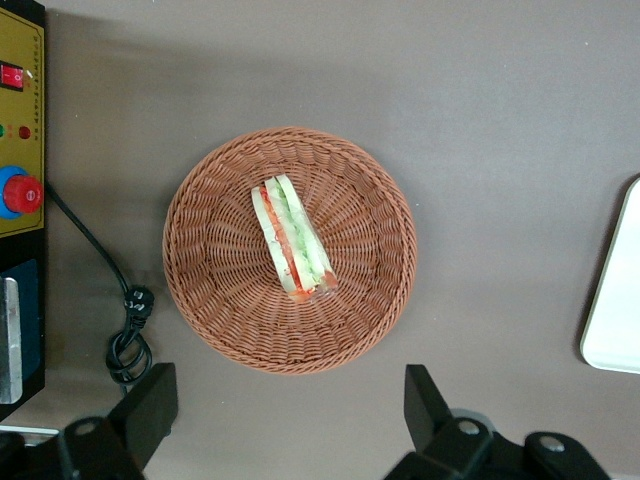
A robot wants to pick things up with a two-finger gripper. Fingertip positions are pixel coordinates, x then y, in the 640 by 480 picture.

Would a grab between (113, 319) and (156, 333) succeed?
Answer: Yes

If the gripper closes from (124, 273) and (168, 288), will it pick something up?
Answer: No

